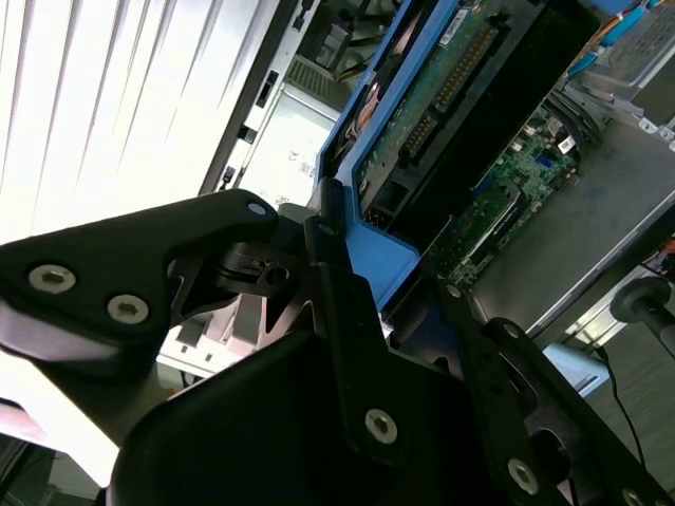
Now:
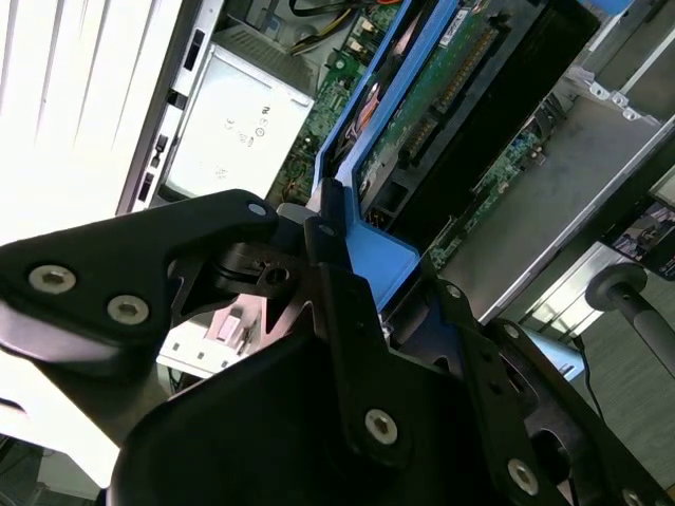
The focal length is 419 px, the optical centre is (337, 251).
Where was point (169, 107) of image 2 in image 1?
[238, 141]
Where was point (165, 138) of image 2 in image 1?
[232, 170]
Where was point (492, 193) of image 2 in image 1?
[526, 212]
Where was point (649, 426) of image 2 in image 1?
[655, 428]
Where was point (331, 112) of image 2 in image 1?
hidden
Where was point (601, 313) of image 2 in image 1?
[625, 324]
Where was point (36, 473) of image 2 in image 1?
[47, 476]
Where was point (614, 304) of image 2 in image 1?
[638, 317]
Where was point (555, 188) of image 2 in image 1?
[591, 210]
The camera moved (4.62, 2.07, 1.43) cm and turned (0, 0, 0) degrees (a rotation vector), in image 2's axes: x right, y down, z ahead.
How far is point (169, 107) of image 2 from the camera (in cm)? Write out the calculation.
In image 1: (238, 141)
Lens distortion: small
Corrected for the turn = (238, 141) rotated by (0, 0, 0) degrees = (238, 141)
Disparity in x = 238 - 169 = 69 px
Pixels from centre = 238 - 337 = -99 px
Depth = (focal length * move right - pixels from centre * move ahead) / disparity = (419 * 4.62 - (-99) * 1.43) / 69 = (1935.78 - (-141.57)) / 69 = 2077.35 / 69 = 30.1 cm
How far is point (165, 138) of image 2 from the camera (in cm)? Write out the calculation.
In image 1: (232, 170)
Lens distortion: small
Corrected for the turn = (232, 170) rotated by (0, 0, 0) degrees = (232, 170)
Disparity in x = 232 - 165 = 67 px
Pixels from centre = 232 - 337 = -105 px
Depth = (focal length * move right - pixels from centre * move ahead) / disparity = (419 * 4.62 - (-105) * 1.43) / 67 = (1935.78 - (-150.15)) / 67 = 2085.93 / 67 = 31.1 cm
